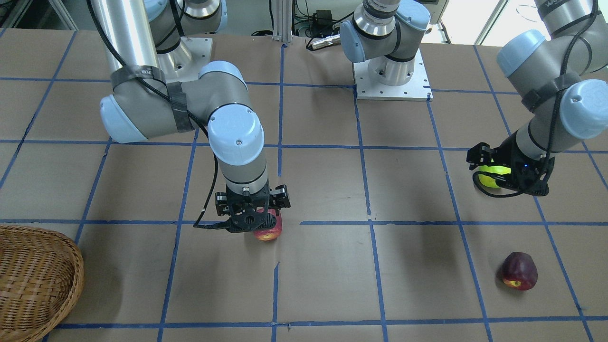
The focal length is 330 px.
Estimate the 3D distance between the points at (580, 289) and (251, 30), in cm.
219.0
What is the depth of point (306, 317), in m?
0.743
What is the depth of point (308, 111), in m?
1.043
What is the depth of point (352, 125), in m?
1.025
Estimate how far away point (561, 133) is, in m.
0.500
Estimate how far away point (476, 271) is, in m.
0.813
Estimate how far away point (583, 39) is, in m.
0.535
